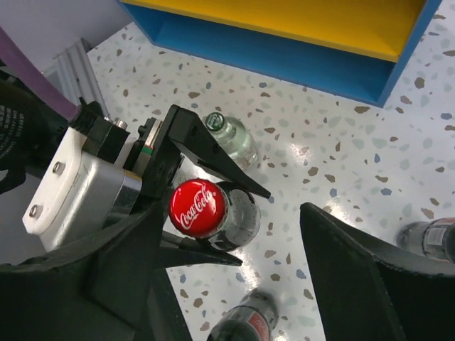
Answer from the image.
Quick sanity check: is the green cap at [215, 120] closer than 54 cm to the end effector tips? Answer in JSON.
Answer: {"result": true}
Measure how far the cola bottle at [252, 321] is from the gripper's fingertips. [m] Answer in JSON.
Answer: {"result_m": 0.22}
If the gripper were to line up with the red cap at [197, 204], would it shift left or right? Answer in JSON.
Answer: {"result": "left"}
